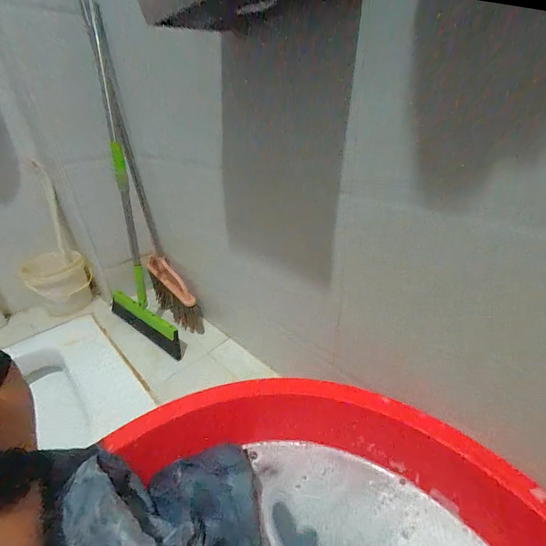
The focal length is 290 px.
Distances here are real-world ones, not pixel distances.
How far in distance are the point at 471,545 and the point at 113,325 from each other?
0.858 meters

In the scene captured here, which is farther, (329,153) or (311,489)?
(311,489)

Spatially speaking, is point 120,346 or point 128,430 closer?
point 128,430

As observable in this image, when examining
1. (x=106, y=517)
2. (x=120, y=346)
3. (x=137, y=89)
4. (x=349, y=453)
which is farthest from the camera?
(x=120, y=346)

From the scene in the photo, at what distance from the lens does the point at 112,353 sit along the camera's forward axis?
0.743m

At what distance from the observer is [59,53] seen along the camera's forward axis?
0.616m

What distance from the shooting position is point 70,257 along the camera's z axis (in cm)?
86.4

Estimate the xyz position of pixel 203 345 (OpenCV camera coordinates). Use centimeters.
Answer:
(-17.8, 18.7, 74.1)

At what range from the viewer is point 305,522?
35.9 cm

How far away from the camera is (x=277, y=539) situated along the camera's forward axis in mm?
345

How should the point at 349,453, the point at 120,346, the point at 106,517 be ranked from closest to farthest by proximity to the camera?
the point at 106,517, the point at 349,453, the point at 120,346

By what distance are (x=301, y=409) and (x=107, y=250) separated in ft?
2.472

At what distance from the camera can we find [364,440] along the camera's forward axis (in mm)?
412

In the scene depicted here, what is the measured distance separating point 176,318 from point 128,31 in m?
0.662

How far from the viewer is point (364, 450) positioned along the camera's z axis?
1.361 ft

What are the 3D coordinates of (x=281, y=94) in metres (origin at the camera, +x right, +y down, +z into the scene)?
(0.007, -0.161, 0.259)

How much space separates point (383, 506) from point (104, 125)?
0.877 metres

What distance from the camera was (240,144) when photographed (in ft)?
1.508

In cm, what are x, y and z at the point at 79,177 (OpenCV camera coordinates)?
(-51.0, -25.2, 75.9)

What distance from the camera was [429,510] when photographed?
1.182ft

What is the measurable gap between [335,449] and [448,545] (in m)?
0.155

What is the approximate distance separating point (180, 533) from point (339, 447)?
232 millimetres

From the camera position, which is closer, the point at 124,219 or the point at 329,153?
the point at 329,153
